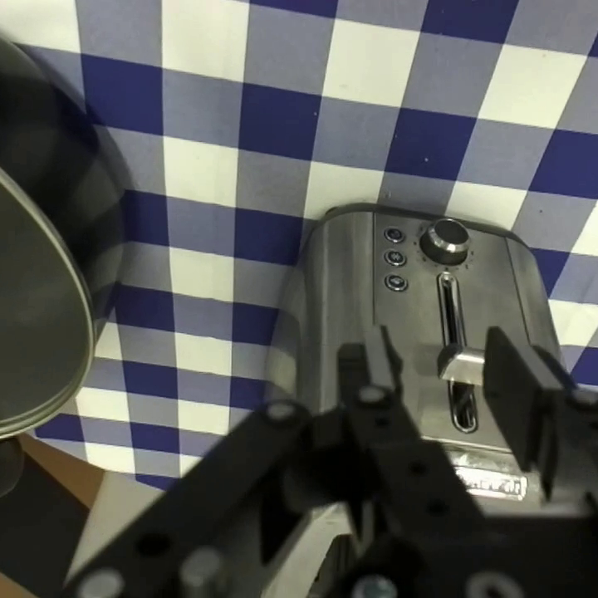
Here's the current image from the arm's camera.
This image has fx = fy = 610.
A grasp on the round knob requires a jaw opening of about 3 cm.
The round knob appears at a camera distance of 33 cm.
